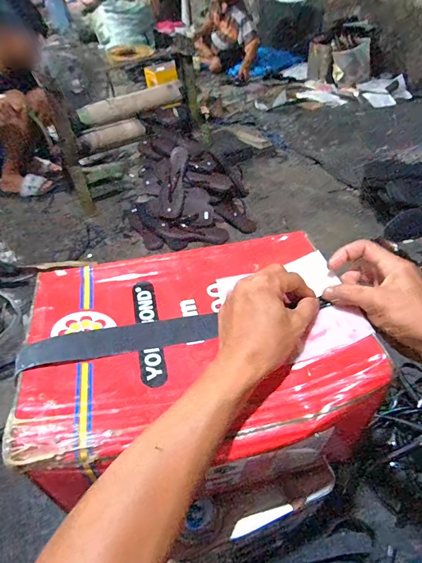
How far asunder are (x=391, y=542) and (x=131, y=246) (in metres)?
1.125

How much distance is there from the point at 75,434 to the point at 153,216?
1.120 meters

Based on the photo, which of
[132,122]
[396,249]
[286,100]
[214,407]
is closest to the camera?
[214,407]

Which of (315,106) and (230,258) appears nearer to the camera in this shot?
(230,258)

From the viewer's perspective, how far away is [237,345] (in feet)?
1.018

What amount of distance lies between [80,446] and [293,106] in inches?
84.53

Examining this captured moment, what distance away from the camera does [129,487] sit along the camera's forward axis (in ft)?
0.723

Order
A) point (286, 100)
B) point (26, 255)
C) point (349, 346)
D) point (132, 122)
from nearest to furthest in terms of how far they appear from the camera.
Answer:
point (349, 346), point (26, 255), point (132, 122), point (286, 100)

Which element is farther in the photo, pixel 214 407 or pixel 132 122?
pixel 132 122

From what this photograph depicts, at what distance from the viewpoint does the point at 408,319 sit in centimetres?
31.7

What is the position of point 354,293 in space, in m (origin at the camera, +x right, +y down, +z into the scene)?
(0.142, 0.012, 0.344)

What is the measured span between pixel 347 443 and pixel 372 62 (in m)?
2.429

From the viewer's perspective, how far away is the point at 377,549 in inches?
22.88

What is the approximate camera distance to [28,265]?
1.196 m

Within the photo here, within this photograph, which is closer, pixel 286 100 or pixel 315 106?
pixel 286 100

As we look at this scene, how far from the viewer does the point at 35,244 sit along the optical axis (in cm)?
130.1

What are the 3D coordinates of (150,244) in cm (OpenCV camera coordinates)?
(-22.5, -13.9, 130.4)

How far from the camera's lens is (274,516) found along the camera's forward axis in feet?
1.423

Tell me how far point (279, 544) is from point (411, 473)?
294mm

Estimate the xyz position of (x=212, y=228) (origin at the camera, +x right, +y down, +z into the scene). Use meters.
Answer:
(0.007, -0.196, 1.285)

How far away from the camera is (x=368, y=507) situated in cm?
63.1

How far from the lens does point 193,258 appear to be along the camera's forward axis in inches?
17.83

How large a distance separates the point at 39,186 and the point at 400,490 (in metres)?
1.643
